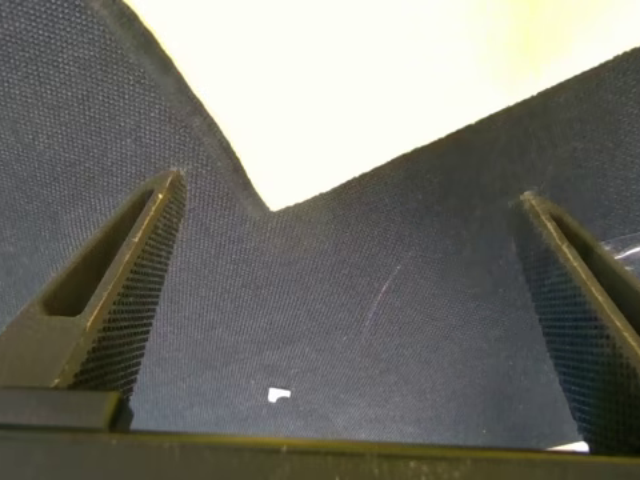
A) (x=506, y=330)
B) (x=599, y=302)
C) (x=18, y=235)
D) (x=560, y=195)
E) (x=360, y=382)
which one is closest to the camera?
(x=599, y=302)

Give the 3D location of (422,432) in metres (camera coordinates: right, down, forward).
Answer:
(0.067, 0.127, 0.284)

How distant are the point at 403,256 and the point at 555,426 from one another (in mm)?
175

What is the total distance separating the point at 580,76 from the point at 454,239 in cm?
7.5

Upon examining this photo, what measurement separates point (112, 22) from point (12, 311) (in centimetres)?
17.1

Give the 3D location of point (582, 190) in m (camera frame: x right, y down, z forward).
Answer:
(0.102, -0.019, 0.169)

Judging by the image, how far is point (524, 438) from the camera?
28.2 centimetres

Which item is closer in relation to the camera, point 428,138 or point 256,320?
point 428,138

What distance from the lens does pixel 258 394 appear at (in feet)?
0.87

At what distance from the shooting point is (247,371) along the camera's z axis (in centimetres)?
25.1

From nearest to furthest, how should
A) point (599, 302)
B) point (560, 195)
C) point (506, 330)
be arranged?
point (599, 302) → point (560, 195) → point (506, 330)

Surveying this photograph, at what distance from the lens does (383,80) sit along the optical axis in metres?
0.14

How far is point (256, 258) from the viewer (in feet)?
0.64

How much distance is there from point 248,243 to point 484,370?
0.494 feet

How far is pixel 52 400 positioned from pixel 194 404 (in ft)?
0.77

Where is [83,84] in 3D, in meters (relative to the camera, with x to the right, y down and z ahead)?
(-0.084, -0.055, 0.149)

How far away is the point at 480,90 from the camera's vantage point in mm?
141

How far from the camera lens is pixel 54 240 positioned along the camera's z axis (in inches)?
7.58

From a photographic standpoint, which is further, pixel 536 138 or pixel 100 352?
pixel 536 138

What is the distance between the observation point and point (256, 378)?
0.835 ft

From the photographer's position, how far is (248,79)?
0.14 metres

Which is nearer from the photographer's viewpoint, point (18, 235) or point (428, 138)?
point (428, 138)

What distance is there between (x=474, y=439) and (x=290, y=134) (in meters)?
0.24
